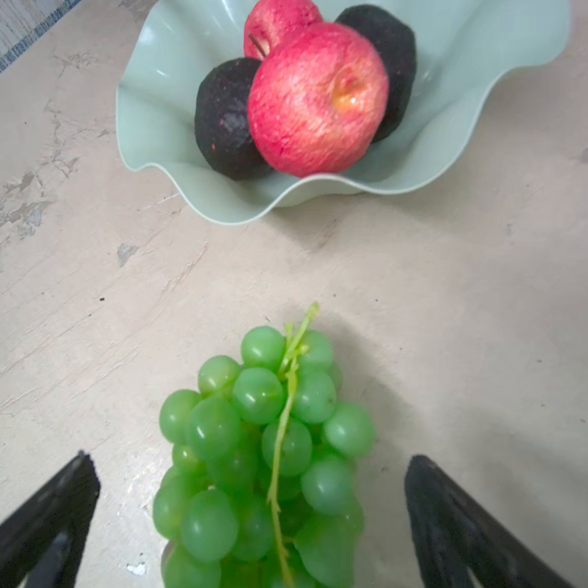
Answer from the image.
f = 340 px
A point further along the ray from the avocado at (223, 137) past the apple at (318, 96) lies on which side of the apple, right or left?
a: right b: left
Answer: a
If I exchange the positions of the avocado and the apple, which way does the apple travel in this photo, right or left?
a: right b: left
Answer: b
